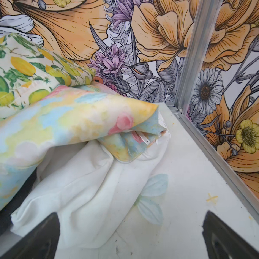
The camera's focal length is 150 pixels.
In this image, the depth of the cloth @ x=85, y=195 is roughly 16.9 centimeters.
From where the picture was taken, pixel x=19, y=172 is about 10.4 centimeters away.
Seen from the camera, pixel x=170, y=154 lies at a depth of 30.1 centimeters.
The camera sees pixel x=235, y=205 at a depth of 22.2 centimeters.
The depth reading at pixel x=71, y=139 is 11.4 centimeters.
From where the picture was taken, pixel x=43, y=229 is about 7.5 centimeters away.
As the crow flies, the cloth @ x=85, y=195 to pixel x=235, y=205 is 23.0 centimeters.
